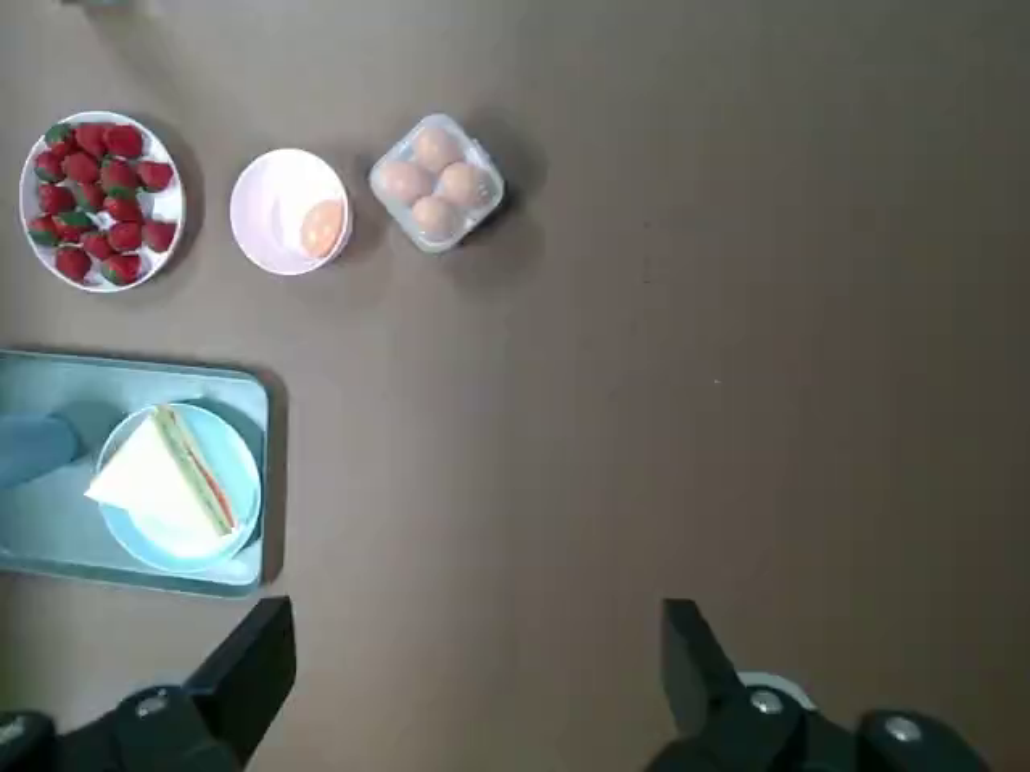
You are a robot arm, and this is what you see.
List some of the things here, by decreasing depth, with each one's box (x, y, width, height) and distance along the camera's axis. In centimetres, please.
- blue tray: [0, 349, 270, 248]; 70.2 cm
- light blue plate: [97, 404, 165, 170]; 65.6 cm
- white plate: [19, 111, 168, 182]; 64.4 cm
- red strawberry: [55, 246, 37, 37]; 64.1 cm
- red strawberry: [34, 150, 32, 33]; 63.5 cm
- red strawberry: [27, 216, 33, 30]; 63.5 cm
- red strawberry: [101, 253, 41, 33]; 63.4 cm
- red strawberry: [142, 220, 35, 33]; 63.3 cm
- red strawberry: [39, 183, 37, 31]; 63.2 cm
- red strawberry: [135, 161, 39, 30]; 63.0 cm
- red strawberry: [108, 222, 35, 31]; 62.6 cm
- red strawberry: [63, 151, 37, 32]; 62.5 cm
- red strawberry: [103, 195, 40, 29]; 62.4 cm
- red strawberry: [103, 125, 40, 33]; 62.1 cm
- egg: [301, 199, 43, 60]; 60.0 cm
- clear plastic egg carton: [369, 114, 135, 139]; 57.5 cm
- egg: [412, 196, 48, 45]; 56.8 cm
- egg: [375, 161, 58, 45]; 56.8 cm
- egg: [439, 161, 52, 48]; 56.6 cm
- egg: [414, 125, 48, 49]; 56.0 cm

